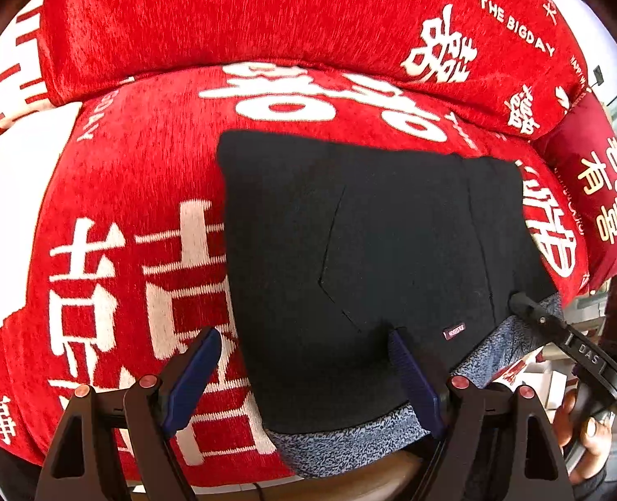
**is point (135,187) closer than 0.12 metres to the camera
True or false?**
False.

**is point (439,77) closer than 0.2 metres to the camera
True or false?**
False.

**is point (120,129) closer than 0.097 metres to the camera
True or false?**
False.

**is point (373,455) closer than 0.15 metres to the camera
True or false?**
True.

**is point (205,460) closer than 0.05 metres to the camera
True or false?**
False.

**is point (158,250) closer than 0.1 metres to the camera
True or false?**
False.

